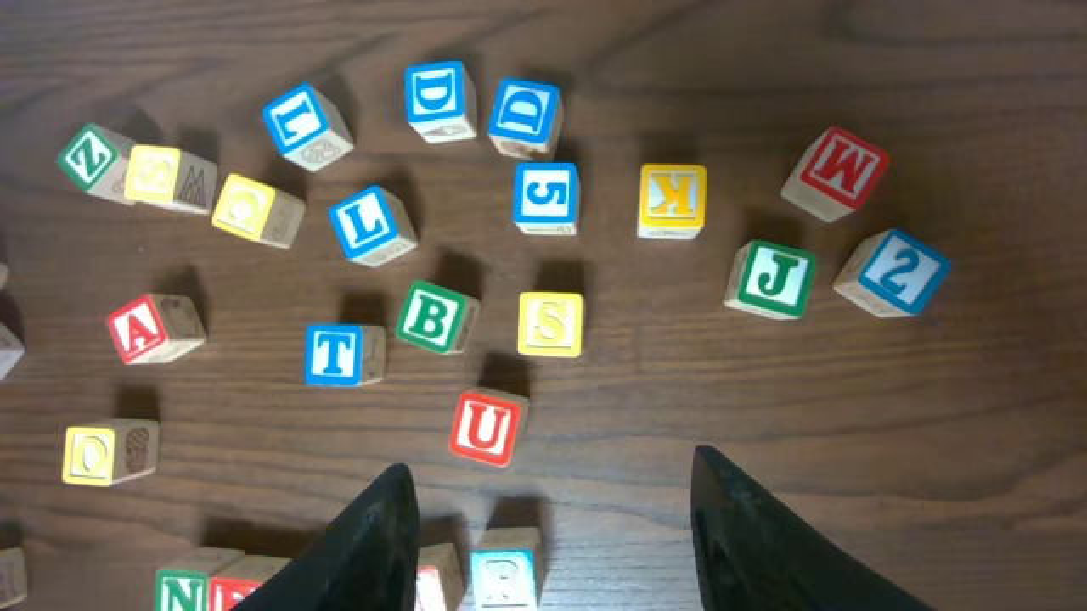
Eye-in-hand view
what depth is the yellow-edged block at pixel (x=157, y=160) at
Measured from the camera, the yellow-edged block at pixel (x=157, y=160) is 29.8 cm away.
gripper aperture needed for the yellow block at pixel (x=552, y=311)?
Width-wise, the yellow block at pixel (x=552, y=311) comes in at 3.0 cm.
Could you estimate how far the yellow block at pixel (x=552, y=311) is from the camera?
The distance between the lens and the yellow block at pixel (x=552, y=311) is 26.3 cm.
